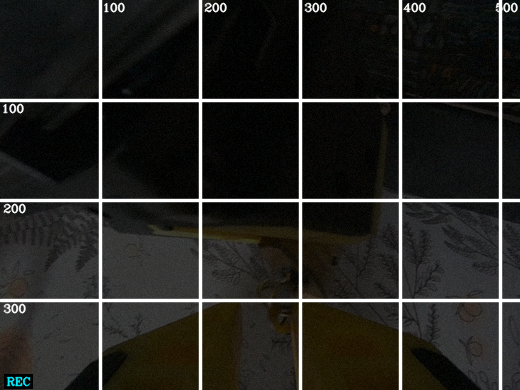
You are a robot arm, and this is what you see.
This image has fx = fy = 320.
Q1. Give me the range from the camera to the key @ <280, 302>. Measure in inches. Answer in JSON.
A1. {"result_in": 3.7}

